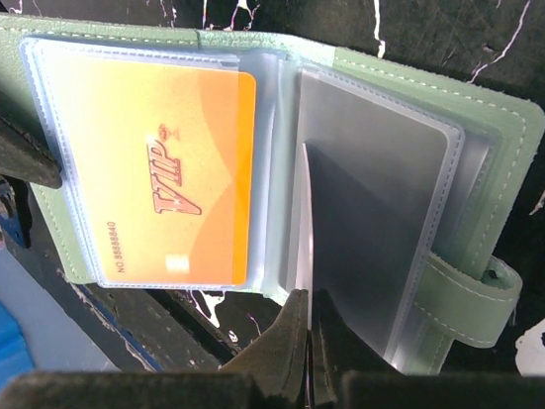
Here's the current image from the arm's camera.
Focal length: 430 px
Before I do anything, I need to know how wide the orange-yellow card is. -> I'd put it at 57 mm.
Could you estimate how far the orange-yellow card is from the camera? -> Estimated at 127 mm.
